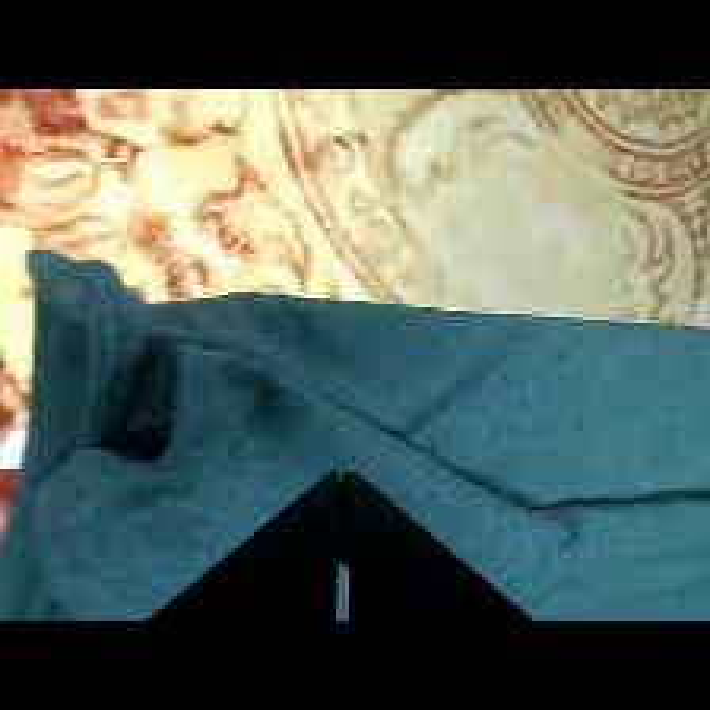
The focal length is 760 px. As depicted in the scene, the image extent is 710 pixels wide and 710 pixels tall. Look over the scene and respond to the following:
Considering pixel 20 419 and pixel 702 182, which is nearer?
pixel 20 419

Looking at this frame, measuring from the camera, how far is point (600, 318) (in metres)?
0.391

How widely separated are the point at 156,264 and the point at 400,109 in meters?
0.127

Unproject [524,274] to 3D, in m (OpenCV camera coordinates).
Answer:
(0.094, -0.045, 0.369)

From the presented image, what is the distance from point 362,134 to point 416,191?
3.6cm

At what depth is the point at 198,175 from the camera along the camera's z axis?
300 mm

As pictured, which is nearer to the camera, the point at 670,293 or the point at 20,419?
the point at 20,419

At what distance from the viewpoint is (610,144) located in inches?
14.90

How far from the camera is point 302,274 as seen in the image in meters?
0.325

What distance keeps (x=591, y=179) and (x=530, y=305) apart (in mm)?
70

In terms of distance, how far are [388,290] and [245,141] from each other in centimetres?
9.0

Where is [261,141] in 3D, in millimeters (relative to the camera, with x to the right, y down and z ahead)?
(-28, -92, 308)

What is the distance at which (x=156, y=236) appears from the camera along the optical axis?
0.295 metres

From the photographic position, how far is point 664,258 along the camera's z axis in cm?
40.2

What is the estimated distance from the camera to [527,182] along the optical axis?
0.362 m

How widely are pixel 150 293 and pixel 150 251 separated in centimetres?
1.6

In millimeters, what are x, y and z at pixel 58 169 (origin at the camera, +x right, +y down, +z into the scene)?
(-100, -73, 280)

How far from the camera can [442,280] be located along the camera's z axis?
0.352 meters

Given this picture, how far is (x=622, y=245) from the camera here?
391 mm

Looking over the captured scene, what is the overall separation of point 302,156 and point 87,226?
0.092 meters
